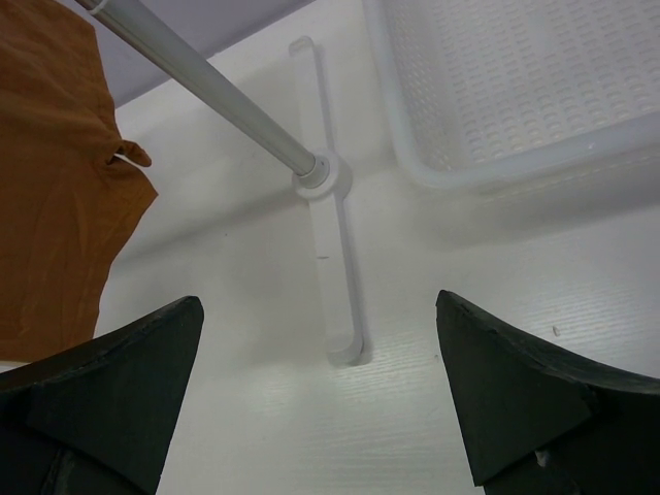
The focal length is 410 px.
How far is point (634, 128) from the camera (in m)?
0.225
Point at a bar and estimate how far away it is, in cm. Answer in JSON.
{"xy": [129, 20], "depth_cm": 22.6}
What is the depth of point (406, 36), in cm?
37.8
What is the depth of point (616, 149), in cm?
22.9
